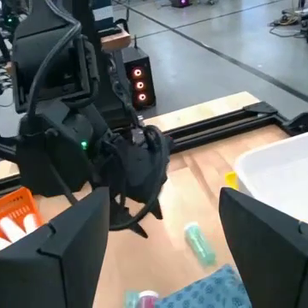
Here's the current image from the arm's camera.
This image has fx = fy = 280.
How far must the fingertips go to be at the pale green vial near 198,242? 36.3 cm
